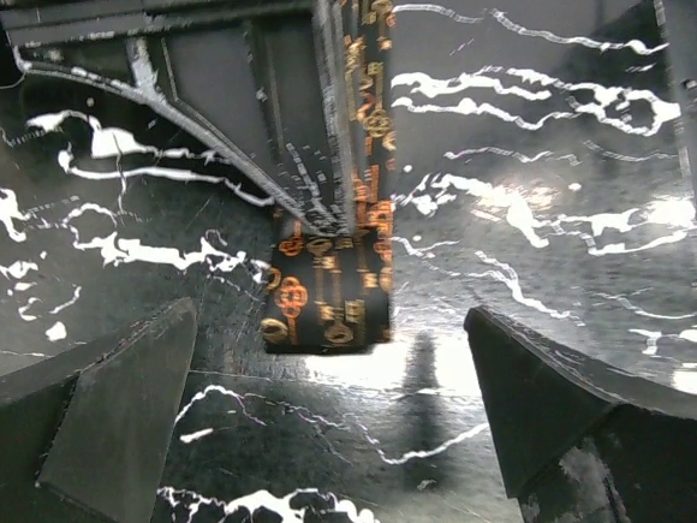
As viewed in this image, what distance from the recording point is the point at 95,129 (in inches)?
7.69

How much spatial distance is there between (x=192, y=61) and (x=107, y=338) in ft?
0.298

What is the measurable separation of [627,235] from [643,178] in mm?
30

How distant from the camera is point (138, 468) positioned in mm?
107

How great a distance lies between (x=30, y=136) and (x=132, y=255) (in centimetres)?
7.1

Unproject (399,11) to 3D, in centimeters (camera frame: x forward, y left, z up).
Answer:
(22.6, -2.5, 12.2)

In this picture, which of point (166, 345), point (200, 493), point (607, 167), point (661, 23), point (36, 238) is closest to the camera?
point (166, 345)

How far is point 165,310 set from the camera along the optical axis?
132 mm

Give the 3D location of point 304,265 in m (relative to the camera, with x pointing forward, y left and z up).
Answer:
(0.163, 0.015, -0.001)

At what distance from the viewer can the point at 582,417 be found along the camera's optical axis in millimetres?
86

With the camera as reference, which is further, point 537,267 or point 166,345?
point 537,267

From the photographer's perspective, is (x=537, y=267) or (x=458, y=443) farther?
(x=537, y=267)

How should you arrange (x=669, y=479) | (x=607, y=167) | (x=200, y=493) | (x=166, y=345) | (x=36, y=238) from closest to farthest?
1. (x=669, y=479)
2. (x=166, y=345)
3. (x=200, y=493)
4. (x=36, y=238)
5. (x=607, y=167)

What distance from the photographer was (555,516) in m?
0.096

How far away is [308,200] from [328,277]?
2.9 centimetres

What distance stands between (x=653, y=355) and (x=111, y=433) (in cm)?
19.3

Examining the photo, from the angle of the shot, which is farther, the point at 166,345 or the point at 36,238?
the point at 36,238

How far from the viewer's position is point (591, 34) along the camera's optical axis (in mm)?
232

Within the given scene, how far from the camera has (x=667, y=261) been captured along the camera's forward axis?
19.9cm

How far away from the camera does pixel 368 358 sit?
0.582 ft

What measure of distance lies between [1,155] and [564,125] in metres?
0.244

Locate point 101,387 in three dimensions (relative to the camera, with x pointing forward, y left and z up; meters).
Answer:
(0.089, 0.048, -0.024)

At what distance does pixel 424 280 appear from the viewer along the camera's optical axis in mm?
188
